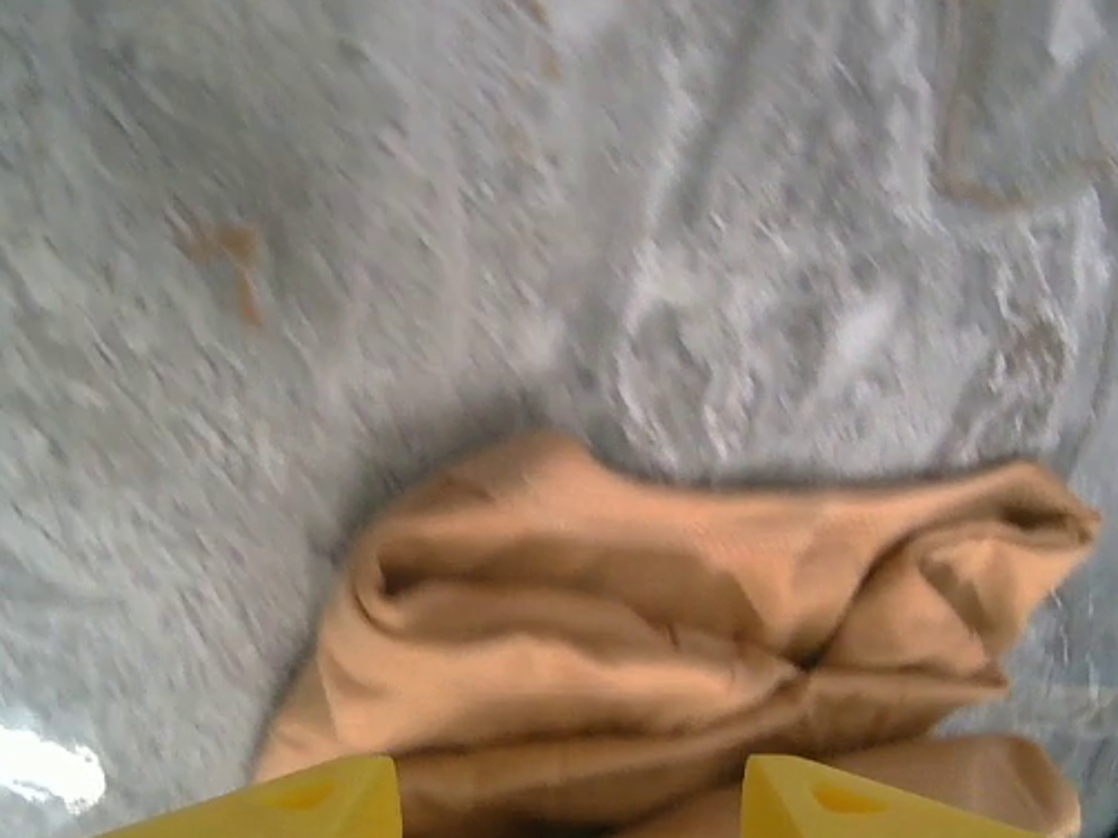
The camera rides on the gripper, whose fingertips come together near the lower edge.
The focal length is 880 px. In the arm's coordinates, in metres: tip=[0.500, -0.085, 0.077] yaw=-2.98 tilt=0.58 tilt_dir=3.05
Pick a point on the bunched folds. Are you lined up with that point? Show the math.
Bunched folds: at (703, 634)
Spot straight below the gripper: (406, 583)
Offset right in the image: about 0.064 m
Offset up in the image: about -0.048 m
Image right, in the arm's axes = (cos(yaw), sin(yaw)) = (cos(-2.98), sin(-2.98)) = (-0.987, -0.161)
Image up, in the arm's axes = (-sin(yaw), cos(yaw)) = (0.161, -0.987)
Move = offset right * image right + offset up * image up = 0.064 * (-0.987, -0.161) + (-0.048) * (0.161, -0.987) = (-0.071, 0.037) m
New position = tip + move = (0.500, -0.085) + (-0.071, 0.037) = (0.429, -0.048) m
Length of the move = sqrt((-0.071)^2 + 0.037^2) = 0.080 m
Lined up (within 0.02 m)? 0.080 >= 0.02, so no
